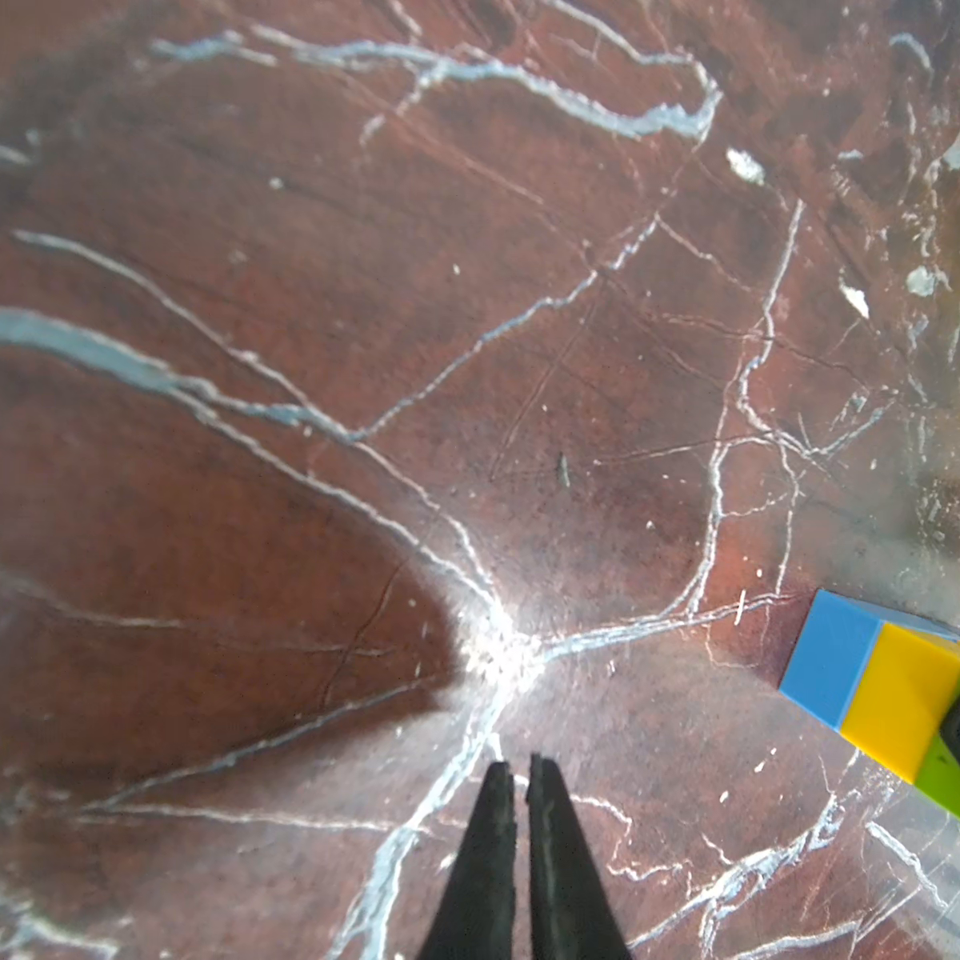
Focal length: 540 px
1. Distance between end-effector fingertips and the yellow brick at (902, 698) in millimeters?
roughly 113 mm
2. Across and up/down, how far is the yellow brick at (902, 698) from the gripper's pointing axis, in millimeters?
right: 102 mm, down: 25 mm
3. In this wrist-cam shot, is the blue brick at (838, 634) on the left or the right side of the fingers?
right
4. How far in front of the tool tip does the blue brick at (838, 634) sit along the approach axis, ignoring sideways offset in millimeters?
roughly 55 mm
